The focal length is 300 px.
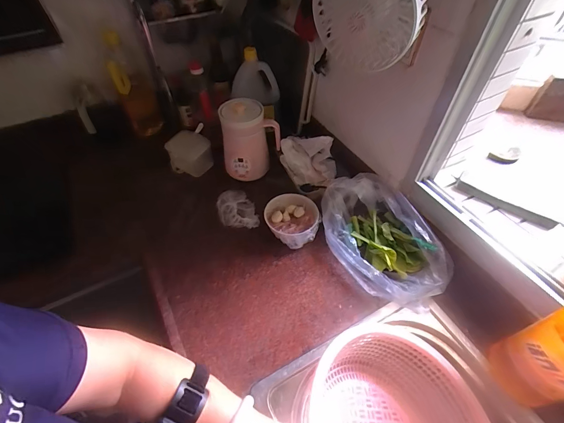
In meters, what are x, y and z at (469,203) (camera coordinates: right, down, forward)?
(0.416, -0.016, 0.662)

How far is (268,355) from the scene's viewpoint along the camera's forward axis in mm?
544

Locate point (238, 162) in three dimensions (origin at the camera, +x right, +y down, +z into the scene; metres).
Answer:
(-0.110, -0.123, 0.762)

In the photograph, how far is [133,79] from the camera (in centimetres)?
85.2

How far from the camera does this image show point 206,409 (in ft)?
1.094

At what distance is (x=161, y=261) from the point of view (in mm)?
666

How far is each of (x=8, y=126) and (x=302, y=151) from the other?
0.832 m

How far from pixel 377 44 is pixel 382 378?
0.591 metres

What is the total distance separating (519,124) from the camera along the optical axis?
2.848ft

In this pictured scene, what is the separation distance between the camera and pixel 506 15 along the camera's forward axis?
42.9 cm

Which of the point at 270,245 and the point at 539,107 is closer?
the point at 270,245

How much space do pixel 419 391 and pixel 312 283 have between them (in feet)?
0.907

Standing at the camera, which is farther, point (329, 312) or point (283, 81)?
point (283, 81)

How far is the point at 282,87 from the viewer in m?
0.823

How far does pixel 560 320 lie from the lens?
41.7 cm

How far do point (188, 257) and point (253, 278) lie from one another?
159 millimetres

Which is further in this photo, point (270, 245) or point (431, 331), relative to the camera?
point (270, 245)

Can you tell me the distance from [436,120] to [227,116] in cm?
44.8

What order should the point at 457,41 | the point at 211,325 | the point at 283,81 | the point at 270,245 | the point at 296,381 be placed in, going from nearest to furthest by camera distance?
the point at 457,41
the point at 296,381
the point at 211,325
the point at 270,245
the point at 283,81

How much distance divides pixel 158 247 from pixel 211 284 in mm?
170

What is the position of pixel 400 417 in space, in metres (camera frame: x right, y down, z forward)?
(0.217, 0.377, 0.542)

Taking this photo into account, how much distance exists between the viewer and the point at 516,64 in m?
0.569

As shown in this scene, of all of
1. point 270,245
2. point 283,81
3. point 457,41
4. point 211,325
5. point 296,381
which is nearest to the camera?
point 457,41
